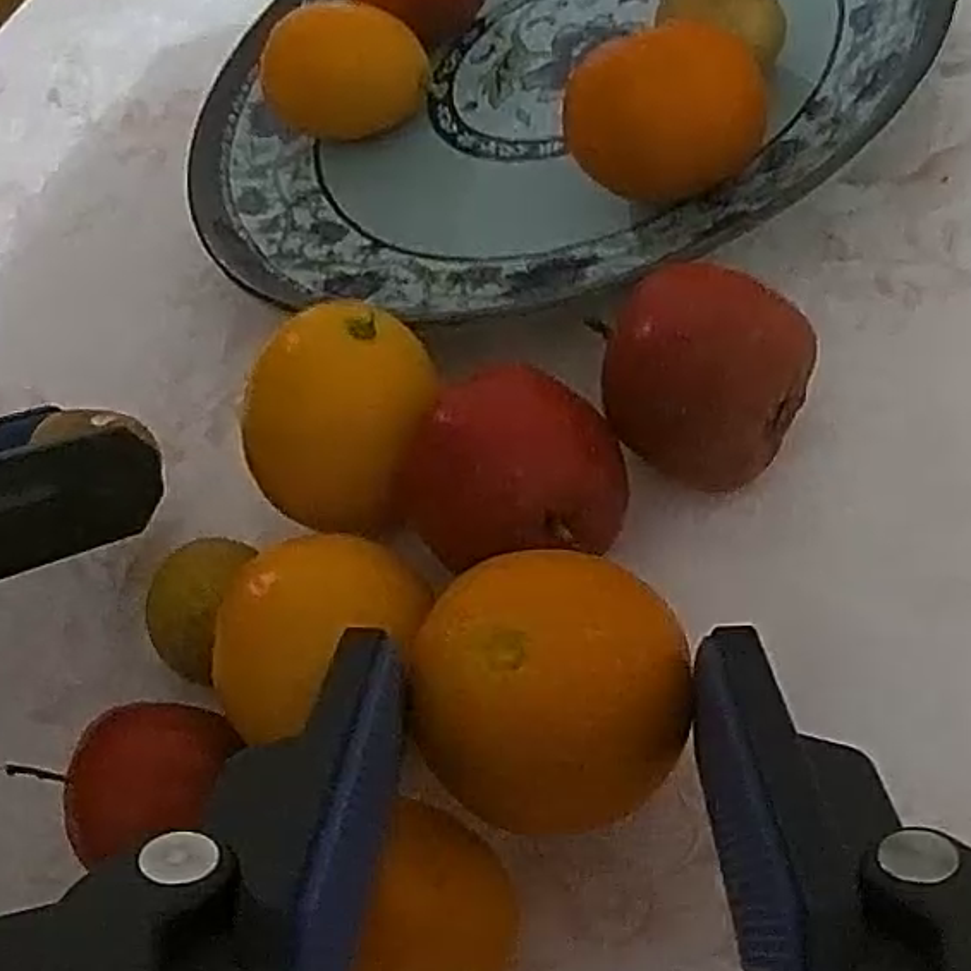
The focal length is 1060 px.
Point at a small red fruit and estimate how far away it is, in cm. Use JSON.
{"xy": [710, 360], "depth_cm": 14.4}
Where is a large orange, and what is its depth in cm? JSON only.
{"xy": [549, 662], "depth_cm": 11.3}
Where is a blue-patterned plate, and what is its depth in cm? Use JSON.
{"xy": [463, 213], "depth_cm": 21.1}
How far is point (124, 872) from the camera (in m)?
0.073
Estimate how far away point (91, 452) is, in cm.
15.6
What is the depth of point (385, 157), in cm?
23.1
